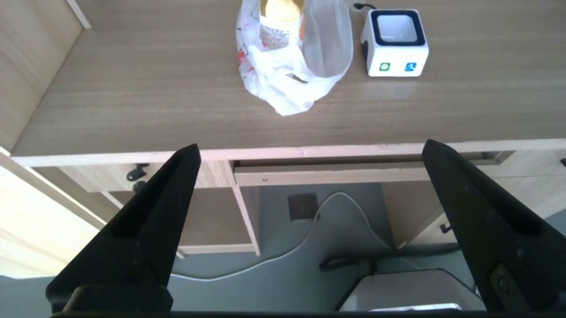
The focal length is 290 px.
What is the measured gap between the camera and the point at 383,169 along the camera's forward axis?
1.713 ft

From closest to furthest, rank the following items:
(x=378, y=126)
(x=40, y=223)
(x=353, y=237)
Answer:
1. (x=378, y=126)
2. (x=40, y=223)
3. (x=353, y=237)

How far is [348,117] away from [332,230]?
2.280 ft

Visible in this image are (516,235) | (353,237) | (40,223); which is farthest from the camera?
(353,237)

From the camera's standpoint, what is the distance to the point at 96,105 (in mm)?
488

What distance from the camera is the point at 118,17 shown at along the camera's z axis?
0.631 m

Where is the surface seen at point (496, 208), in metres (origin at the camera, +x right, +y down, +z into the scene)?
(0.063, 0.012, 0.085)

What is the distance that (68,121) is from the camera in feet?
1.544

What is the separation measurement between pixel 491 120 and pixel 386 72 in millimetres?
179

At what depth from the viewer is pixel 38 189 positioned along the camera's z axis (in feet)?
1.633

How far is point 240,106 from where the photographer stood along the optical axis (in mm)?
482

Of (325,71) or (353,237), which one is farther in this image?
(353,237)

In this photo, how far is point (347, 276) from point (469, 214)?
987 millimetres

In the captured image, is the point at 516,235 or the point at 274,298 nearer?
the point at 516,235

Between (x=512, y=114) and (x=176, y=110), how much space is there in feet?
1.770

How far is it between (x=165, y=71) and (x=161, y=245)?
0.507 metres

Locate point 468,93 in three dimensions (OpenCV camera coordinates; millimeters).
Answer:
(319, -126, 495)

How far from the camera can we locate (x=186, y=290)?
39.13 inches

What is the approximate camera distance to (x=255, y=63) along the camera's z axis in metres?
0.381

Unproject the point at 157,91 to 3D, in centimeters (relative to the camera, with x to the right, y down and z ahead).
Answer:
(-20.7, -12.9, 50.3)

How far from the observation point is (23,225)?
624 millimetres

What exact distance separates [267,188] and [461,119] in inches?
31.80

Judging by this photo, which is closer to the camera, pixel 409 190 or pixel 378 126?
pixel 378 126
